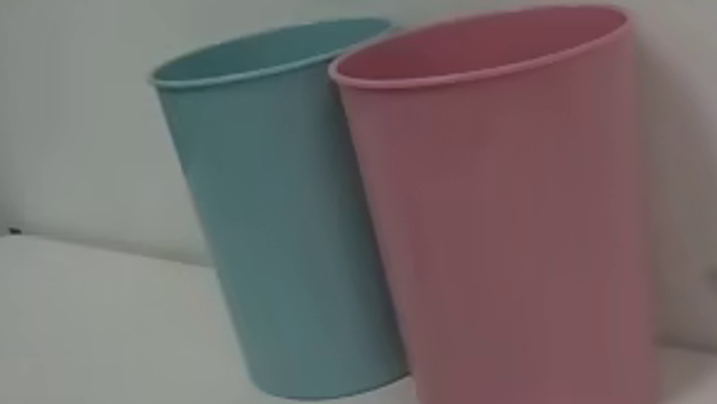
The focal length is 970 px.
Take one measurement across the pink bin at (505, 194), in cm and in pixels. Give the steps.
Physical span ≈ 14.4 cm
Edges: (385, 265), (645, 206)
Span in pixels = √((645 - 385)² + (265 - 206)²) = 267 px
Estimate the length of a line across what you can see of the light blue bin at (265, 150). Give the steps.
Physical span ≈ 26.0 cm
Edges: (269, 33), (285, 395)
Span in pixels = √((285 - 269)² + (395 - 33)²) = 362 px
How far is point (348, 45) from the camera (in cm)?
66.2
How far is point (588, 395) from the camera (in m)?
0.526
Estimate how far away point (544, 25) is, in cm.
57.3
